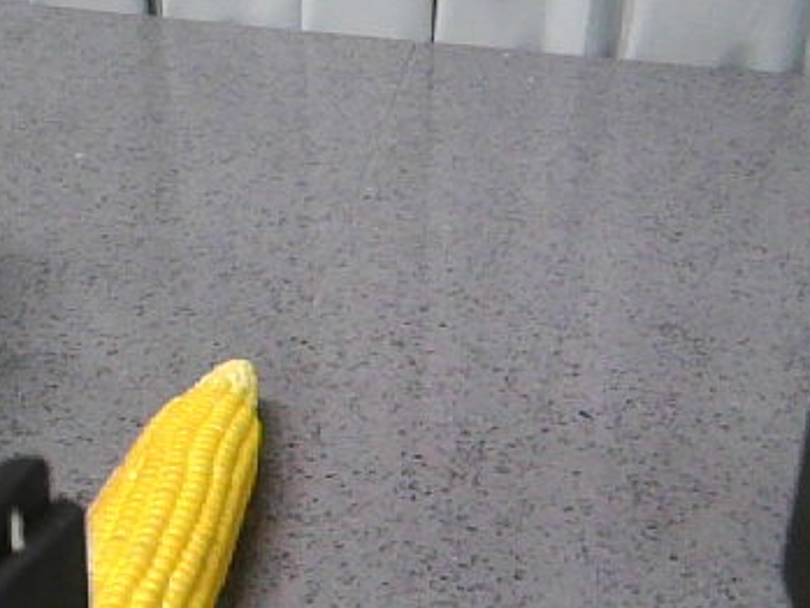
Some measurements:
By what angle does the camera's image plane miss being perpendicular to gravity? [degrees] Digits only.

54

